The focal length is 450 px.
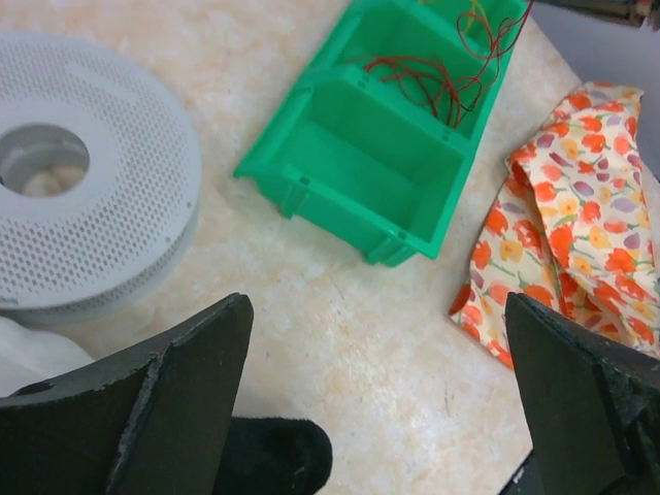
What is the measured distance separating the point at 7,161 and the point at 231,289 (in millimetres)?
177

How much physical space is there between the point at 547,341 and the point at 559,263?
391 mm

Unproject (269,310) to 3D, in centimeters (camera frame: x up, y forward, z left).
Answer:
(-5.5, 39.1, 5.1)

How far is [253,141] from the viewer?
437 mm

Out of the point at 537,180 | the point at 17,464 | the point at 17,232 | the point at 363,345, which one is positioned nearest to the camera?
the point at 17,464

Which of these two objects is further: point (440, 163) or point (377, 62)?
point (377, 62)

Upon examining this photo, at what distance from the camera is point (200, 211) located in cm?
40.2

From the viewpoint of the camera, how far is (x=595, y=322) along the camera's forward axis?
43.1 centimetres

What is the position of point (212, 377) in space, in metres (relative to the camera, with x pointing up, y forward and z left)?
(-0.034, 0.118, 0.030)

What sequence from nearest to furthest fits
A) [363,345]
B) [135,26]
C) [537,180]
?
1. [363,345]
2. [135,26]
3. [537,180]

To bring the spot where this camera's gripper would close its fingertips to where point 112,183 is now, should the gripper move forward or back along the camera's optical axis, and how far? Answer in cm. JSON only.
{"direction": "forward", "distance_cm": 17.4}

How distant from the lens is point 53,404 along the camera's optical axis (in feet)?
0.212

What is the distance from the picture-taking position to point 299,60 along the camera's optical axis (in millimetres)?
482

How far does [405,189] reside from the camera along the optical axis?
0.462 meters

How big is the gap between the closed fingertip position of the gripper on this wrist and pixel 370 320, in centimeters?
27.0

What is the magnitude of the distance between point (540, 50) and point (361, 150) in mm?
362

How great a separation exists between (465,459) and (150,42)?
489mm

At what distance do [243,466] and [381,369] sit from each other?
172 mm

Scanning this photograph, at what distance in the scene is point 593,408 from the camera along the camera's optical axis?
0.274 ft

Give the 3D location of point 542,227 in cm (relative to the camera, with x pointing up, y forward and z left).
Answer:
(2.3, 49.5, -24.8)

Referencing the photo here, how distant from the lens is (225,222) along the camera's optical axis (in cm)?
40.4

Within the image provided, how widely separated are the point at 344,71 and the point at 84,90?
0.202 metres

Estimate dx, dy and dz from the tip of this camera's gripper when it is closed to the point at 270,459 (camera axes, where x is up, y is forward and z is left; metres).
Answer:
(-0.110, 0.127, 0.052)

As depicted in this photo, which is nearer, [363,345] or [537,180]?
[363,345]

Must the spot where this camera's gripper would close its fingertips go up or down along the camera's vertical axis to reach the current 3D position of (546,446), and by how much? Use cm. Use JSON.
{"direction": "down", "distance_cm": 3.2}

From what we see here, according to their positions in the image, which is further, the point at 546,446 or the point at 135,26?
the point at 135,26

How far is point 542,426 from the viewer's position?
4.36 inches
